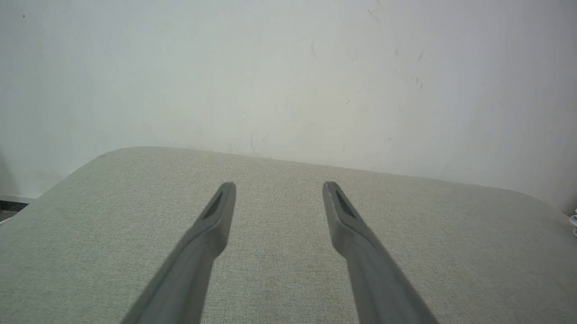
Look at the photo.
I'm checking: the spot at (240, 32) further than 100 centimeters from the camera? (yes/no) No
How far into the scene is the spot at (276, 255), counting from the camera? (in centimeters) About 23.9 centimeters.
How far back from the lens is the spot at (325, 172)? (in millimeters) It's roughly 449 millimeters from the lens.
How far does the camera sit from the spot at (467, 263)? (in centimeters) The depth is 26.8 centimeters.
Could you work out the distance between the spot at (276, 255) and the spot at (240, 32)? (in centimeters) Looks like 46.2 centimeters.
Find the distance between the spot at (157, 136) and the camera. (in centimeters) 59.3 centimeters.
